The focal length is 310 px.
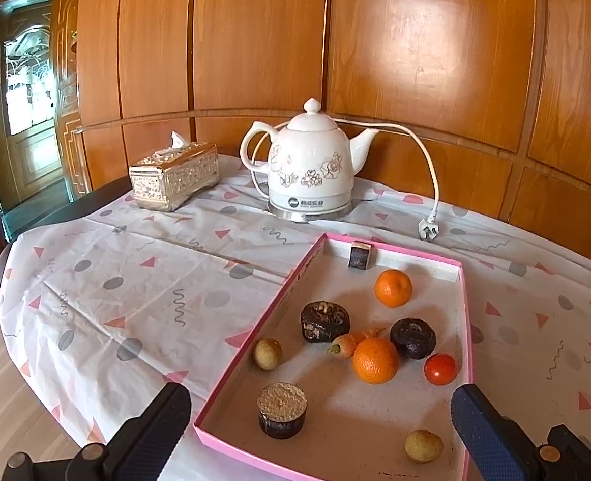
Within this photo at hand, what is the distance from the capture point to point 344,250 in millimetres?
406

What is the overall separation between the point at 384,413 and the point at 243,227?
13.96 inches

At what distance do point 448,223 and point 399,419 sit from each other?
1.341 feet

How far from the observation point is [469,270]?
0.383 metres

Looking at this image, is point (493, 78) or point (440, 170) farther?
point (440, 170)

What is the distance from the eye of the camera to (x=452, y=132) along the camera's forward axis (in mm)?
483

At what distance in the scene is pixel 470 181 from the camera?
0.502m

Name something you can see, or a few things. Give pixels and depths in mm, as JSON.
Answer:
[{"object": "loose plug", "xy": [429, 230], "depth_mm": 459}, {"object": "small carrot", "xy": [346, 344], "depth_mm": 250}, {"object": "white floral kettle", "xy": [312, 162], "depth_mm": 471}, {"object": "patterned cloth", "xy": [130, 285], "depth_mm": 371}, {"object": "foil-topped dark cylinder", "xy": [283, 409], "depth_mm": 190}, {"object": "tomato", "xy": [440, 369], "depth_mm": 221}]

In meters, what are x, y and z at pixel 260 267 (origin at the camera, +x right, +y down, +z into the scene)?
(-0.045, 0.034, 0.399)

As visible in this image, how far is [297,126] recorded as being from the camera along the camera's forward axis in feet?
1.587

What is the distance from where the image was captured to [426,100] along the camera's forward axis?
0.484 metres

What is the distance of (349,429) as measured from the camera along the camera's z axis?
0.199 m

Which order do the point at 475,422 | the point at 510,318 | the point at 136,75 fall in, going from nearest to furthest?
the point at 475,422 → the point at 510,318 → the point at 136,75

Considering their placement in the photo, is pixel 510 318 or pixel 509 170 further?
pixel 509 170

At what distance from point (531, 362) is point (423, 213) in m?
0.338

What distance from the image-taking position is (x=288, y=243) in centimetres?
44.9

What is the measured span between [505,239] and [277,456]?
49.8cm

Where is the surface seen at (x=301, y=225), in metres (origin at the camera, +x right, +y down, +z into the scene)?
(0.010, -0.024, 0.496)
